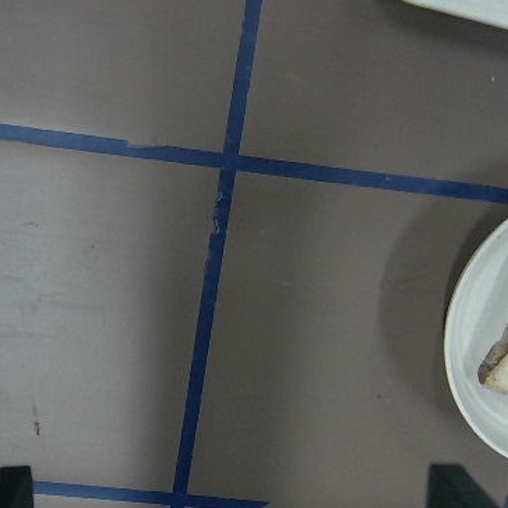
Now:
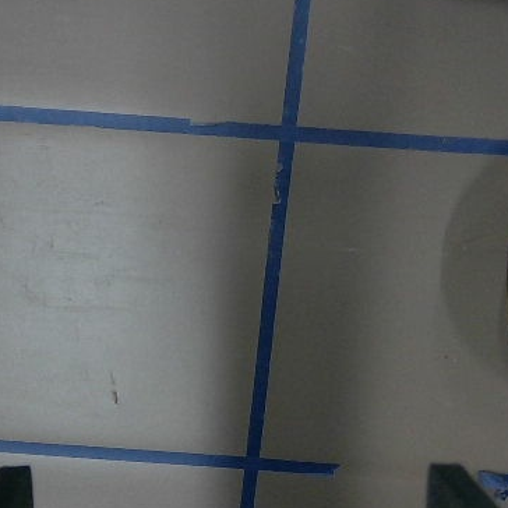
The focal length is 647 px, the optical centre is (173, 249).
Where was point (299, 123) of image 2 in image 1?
[241, 152]
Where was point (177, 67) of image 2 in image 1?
[117, 86]
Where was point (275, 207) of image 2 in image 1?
[213, 237]
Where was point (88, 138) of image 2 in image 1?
[18, 155]
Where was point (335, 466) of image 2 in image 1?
[264, 504]
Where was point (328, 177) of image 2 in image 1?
[269, 209]
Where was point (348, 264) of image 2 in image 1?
[285, 299]
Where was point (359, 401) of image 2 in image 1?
[290, 438]
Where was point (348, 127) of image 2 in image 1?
[291, 159]
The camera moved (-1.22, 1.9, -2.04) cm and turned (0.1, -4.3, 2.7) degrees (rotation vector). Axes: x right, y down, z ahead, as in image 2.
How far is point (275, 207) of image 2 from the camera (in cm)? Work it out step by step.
In image 1: (213, 237)
Lens distortion: small
With the camera's turn undone = (213, 237) rotated by (-0.1, 4.3, -2.7) degrees = (261, 235)
Parallax in y = 235 - 207 = 28 px
Pixels from centre = 235 - 249 = -14 px
Depth = (focal length * move down - pixels from centre * move ahead) / parallax = (647 * 1.9 - (-14) * (-2.04)) / 28 = (1229.3 - 28.56) / 28 = 1200.74 / 28 = 42.9 cm
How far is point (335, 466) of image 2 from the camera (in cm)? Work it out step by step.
In image 1: (264, 504)
Lens distortion: small
With the camera's turn undone = (264, 504) rotated by (-0.1, 4.3, -2.7) degrees = (326, 503)
Parallax in y = 503 - 466 = 37 px
Pixels from centre = 503 - 249 = 254 px
Depth = (focal length * move down - pixels from centre * move ahead) / parallax = (647 * 1.9 - 254 * (-2.04)) / 37 = (1229.3 - (-518.16)) / 37 = 1747.46 / 37 = 47.2 cm
